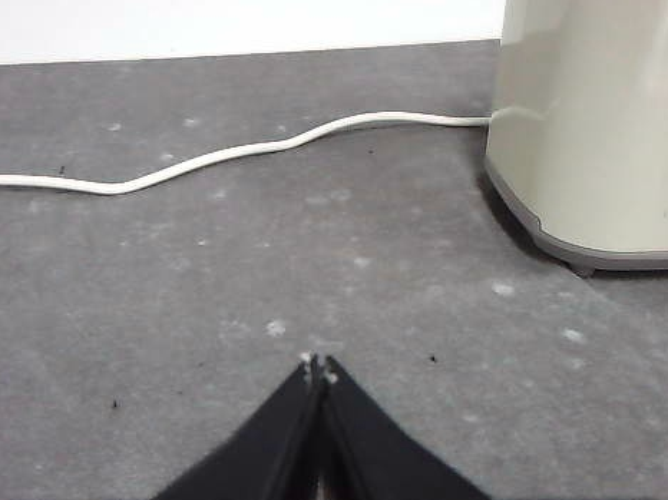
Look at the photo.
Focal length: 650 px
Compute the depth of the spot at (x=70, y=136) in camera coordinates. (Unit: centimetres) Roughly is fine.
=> 54
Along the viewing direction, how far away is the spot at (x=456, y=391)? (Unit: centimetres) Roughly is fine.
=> 29
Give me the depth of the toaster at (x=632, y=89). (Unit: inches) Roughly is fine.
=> 12
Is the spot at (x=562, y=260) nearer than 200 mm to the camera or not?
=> No.
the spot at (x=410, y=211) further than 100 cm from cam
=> No.
